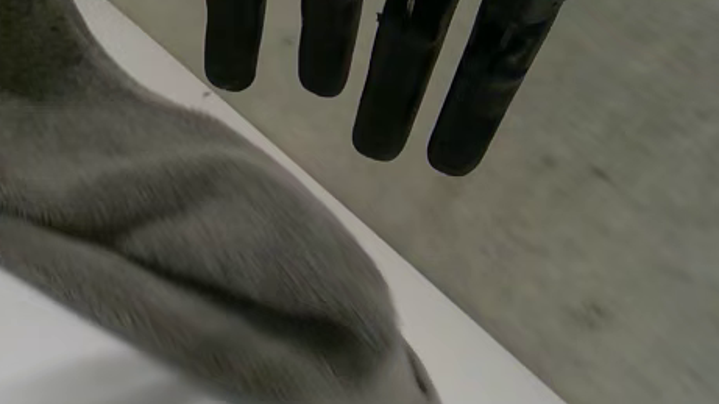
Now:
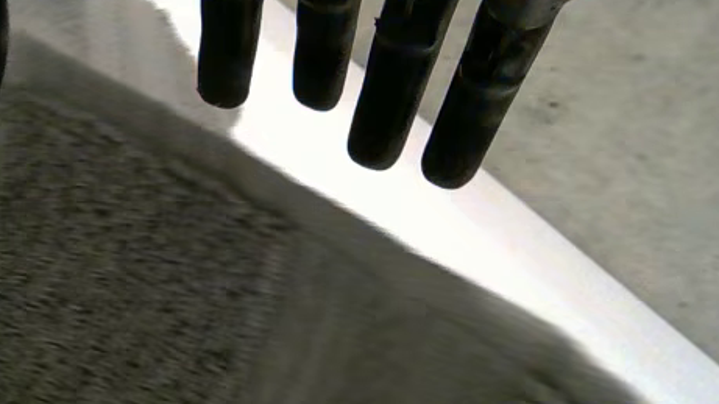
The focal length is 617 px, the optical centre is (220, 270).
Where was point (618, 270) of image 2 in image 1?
out of view
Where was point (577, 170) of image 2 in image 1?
[626, 380]
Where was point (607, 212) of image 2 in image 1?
out of view
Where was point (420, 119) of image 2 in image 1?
[460, 311]
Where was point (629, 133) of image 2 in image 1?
[679, 349]
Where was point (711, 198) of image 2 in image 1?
out of view
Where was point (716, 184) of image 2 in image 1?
out of view
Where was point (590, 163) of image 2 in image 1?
[639, 373]
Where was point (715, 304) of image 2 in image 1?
out of view
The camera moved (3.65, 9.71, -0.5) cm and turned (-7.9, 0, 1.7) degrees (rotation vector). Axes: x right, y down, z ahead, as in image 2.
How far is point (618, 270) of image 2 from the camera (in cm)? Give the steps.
Match in image 1: out of view, so can't triangulate
Estimated depth ≈ 52.0 cm
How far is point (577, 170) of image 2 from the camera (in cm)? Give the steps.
Match in image 1: (626, 380)
Lens distortion: small
With the camera's turn undone = (626, 380) rotated by (7.9, 0, -1.7) degrees = (622, 282)
Disparity in y = 282 − 170 = 112 px
Pixels from centre = 282 − 270 = 12 px
Depth = (focal length × move down − pixels from centre × move ahead) / disparity = (617 × 9.71 − 12 × (-0.5)) / 112 = (5991.07 − (-6)) / 112 = 5997.07 / 112 = 53.5 cm
